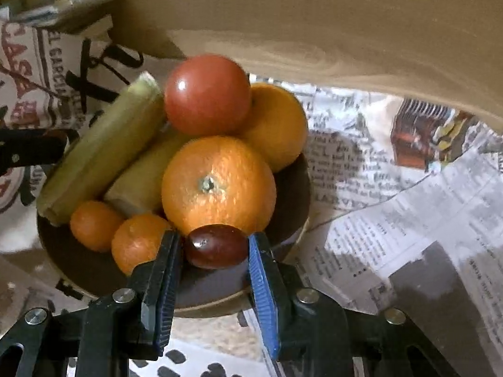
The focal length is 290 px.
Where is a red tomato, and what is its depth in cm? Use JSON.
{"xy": [208, 97], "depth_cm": 14.6}
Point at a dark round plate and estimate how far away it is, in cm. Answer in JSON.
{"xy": [93, 271], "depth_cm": 15.2}
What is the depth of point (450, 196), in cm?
19.3
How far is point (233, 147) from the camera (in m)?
0.151
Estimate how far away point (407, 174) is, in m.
0.217
